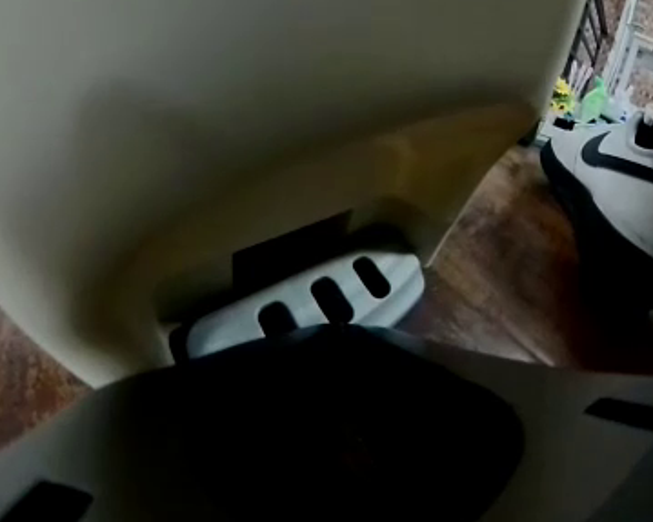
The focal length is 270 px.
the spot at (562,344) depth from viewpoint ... 157 millimeters.
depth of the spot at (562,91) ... 592 millimeters.
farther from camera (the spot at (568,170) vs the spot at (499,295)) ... The spot at (568,170).
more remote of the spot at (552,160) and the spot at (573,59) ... The spot at (573,59).
